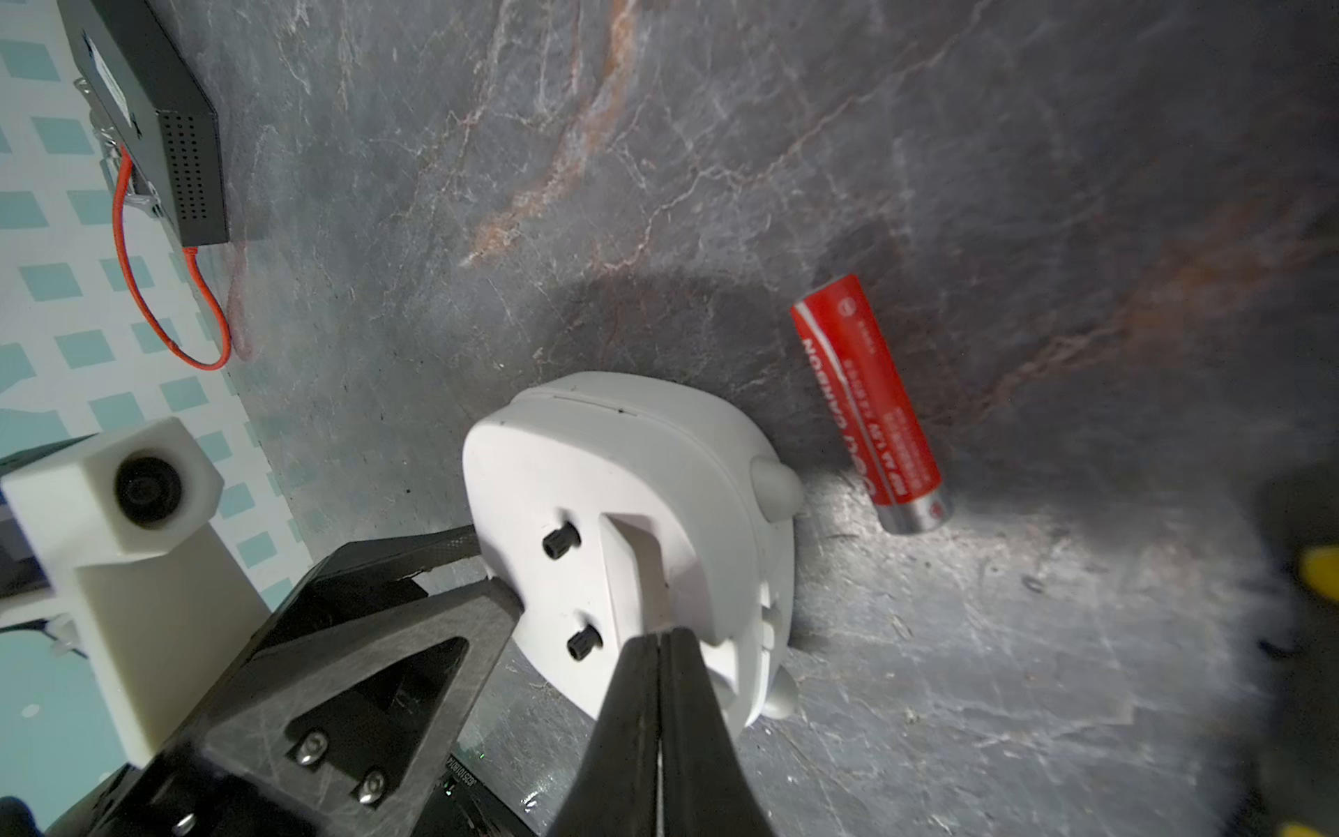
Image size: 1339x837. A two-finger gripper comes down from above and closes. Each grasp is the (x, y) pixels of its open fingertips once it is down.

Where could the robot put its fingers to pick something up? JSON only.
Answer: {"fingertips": [[801, 422], [978, 365]]}

